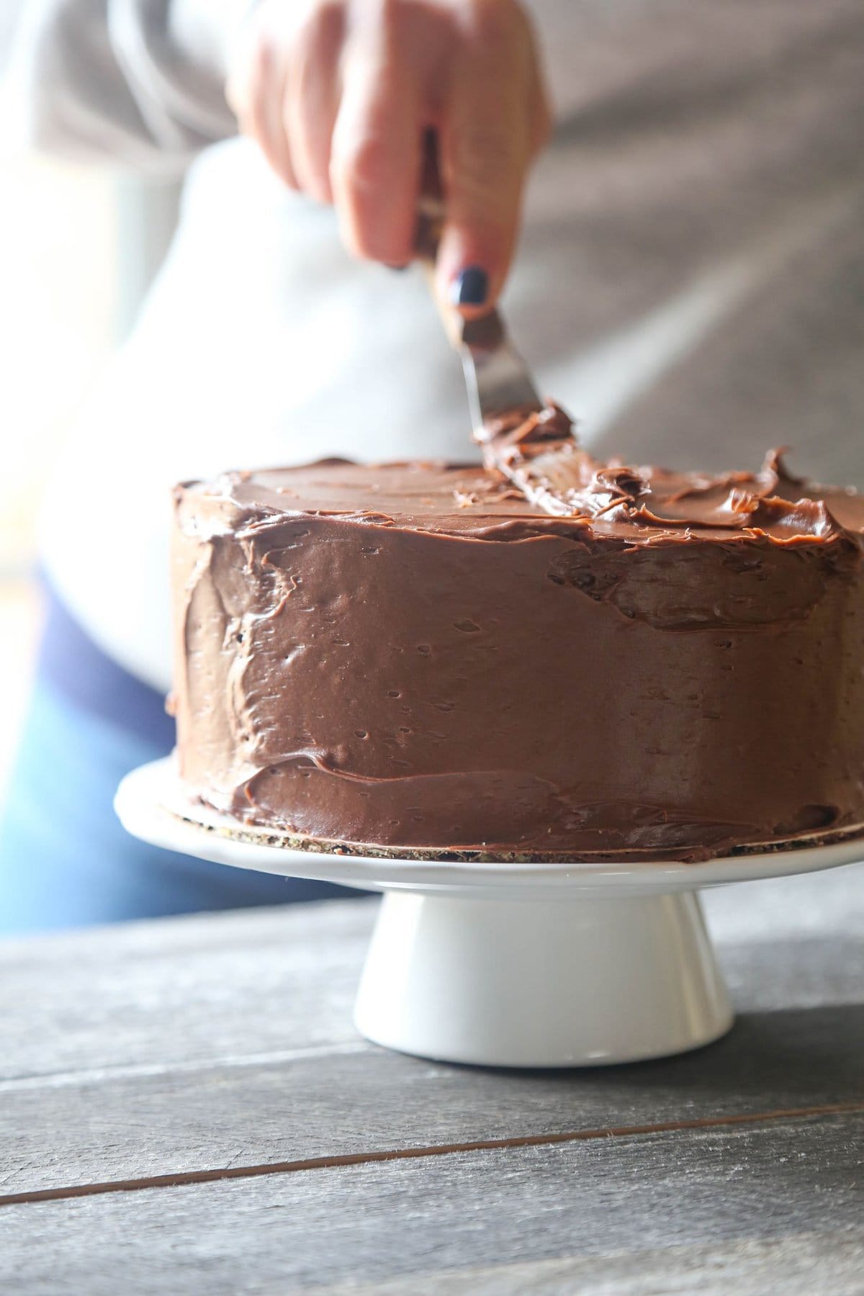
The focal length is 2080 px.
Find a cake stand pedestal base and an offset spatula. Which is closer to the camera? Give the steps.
Cake stand pedestal base: pixel (541, 980), depth: about 60.5 cm
Offset spatula: pixel (505, 394), depth: about 70.0 cm
Comparison: 60.5 < 70.0
Answer: cake stand pedestal base
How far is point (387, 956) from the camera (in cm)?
63.0
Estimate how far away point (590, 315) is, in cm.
80.7
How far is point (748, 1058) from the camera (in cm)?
60.9
